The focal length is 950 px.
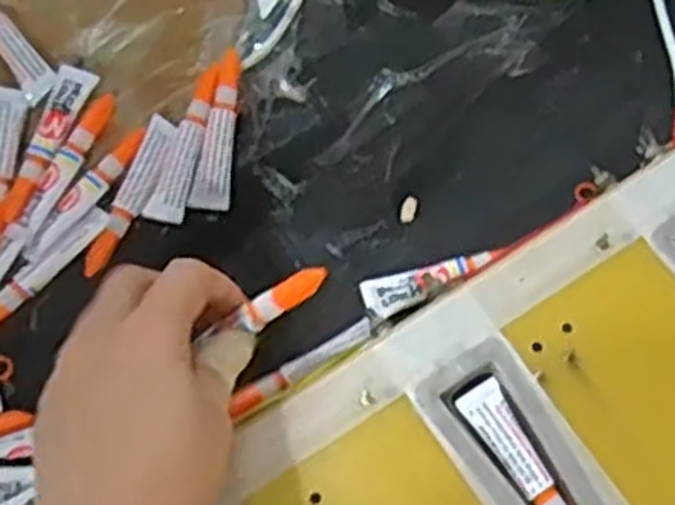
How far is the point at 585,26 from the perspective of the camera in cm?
51.7

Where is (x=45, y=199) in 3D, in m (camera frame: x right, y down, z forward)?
(-0.144, -0.027, 0.485)

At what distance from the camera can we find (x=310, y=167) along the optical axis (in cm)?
49.6

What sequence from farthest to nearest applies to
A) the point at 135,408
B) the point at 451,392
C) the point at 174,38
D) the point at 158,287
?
the point at 174,38 > the point at 451,392 > the point at 158,287 > the point at 135,408

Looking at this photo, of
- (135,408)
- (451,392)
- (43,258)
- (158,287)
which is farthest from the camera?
(43,258)

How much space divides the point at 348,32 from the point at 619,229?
19.5 centimetres

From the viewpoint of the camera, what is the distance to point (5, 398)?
1.505ft

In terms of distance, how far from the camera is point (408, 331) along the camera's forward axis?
0.415m

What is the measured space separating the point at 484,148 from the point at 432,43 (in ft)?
0.234

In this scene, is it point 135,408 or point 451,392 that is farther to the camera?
point 451,392

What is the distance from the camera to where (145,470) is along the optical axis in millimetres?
318

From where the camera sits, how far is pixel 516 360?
40.9 cm

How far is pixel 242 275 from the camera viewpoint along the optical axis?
0.471 m

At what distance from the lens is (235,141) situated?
19.65 inches

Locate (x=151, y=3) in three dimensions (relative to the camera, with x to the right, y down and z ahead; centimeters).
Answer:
(-10.2, -13.8, 53.7)

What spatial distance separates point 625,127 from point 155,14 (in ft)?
0.868

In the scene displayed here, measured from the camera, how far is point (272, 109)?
51.2 centimetres

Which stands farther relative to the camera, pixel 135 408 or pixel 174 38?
pixel 174 38

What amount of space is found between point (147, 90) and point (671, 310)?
0.951 ft

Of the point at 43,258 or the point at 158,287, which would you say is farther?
the point at 43,258

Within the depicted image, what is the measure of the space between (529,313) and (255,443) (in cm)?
13.1

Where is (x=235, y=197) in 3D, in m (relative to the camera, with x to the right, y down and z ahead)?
(-0.051, -0.028, 0.491)

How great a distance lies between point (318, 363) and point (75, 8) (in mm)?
247
